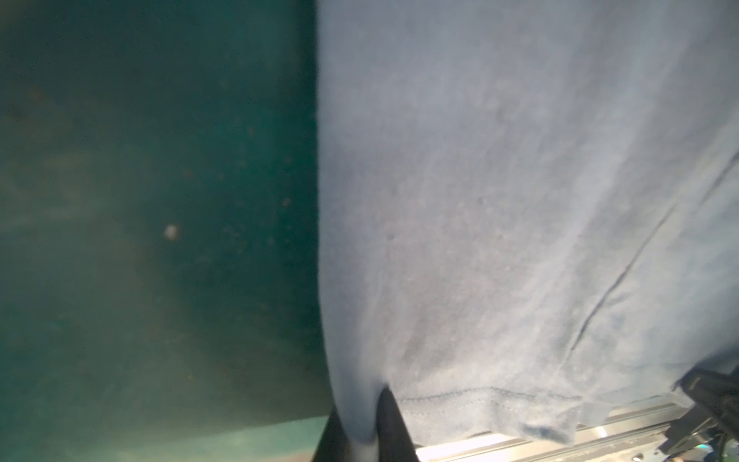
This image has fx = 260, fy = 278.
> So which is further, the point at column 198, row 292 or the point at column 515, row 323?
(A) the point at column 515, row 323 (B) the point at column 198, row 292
A
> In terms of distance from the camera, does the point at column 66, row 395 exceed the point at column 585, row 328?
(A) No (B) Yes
A
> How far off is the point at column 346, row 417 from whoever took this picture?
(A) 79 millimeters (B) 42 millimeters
A
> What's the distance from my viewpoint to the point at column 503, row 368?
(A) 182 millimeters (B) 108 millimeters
B
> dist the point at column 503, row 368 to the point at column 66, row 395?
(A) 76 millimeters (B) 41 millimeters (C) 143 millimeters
C
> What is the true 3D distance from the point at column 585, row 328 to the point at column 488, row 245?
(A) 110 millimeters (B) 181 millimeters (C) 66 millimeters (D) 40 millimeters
C
